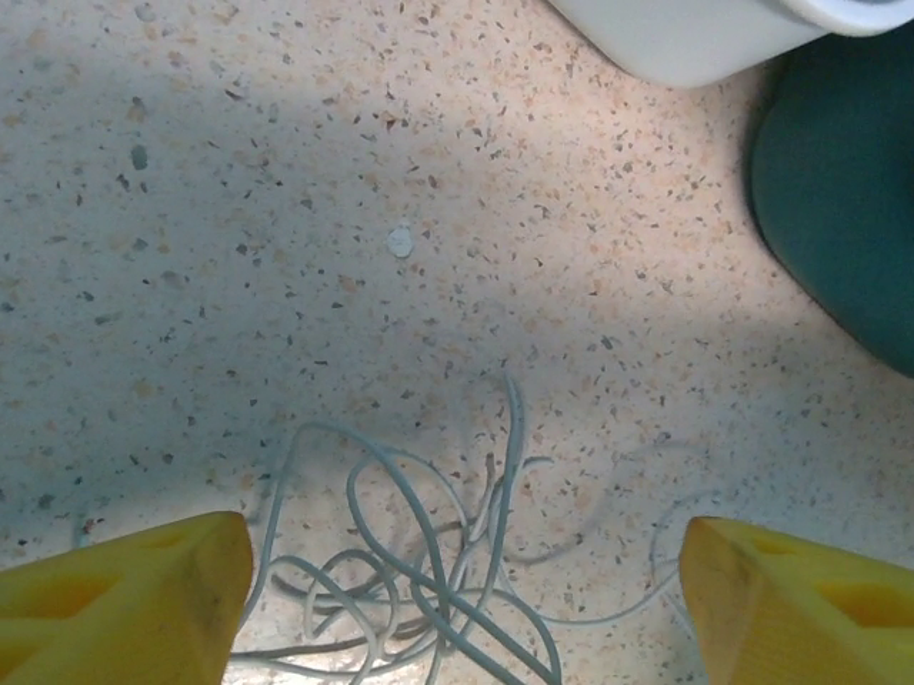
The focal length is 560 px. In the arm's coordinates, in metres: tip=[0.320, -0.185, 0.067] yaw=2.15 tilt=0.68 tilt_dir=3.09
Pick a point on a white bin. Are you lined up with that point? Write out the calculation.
White bin: pixel (683, 43)
Going straight down, the gripper lands at: (373, 485)
Error right in the image ≈ 0.076 m
Error up in the image ≈ 0.119 m
Image right, in the arm's axes = (cos(yaw), sin(yaw)) = (cos(2.15), sin(2.15)) = (-0.547, 0.837)
Image up, in the arm's axes = (-sin(yaw), cos(yaw)) = (-0.837, -0.547)
Move = error right × image right + error up × image up = 0.076 × (-0.547, 0.837) + 0.119 × (-0.837, -0.547) = (-0.141, -0.001) m
Goal = tip + move = (0.320, -0.185) + (-0.141, -0.001) = (0.179, -0.186) m
Distance to move = √((-0.141)² + (-0.001)²) = 0.141 m
Lined up (within 0.02 m)? 0.141 ≥ 0.02, so no
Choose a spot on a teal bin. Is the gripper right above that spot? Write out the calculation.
Teal bin: pixel (833, 150)
Going straight down, the gripper lands at: (373, 485)
Error right in the image ≈ 0.126 m
Error up in the image ≈ 0.094 m
Image right, in the arm's axes = (cos(yaw), sin(yaw)) = (cos(2.15), sin(2.15)) = (-0.547, 0.837)
Image up, in the arm's axes = (-sin(yaw), cos(yaw)) = (-0.837, -0.547)
Move = error right × image right + error up × image up = 0.126 × (-0.547, 0.837) + 0.094 × (-0.837, -0.547) = (-0.148, 0.054) m
Goal = tip + move = (0.320, -0.185) + (-0.148, 0.054) = (0.172, -0.131) m
Distance to move = √((-0.148)² + 0.054²) = 0.158 m
Lined up (within 0.02 m)? 0.158 ≥ 0.02, so no
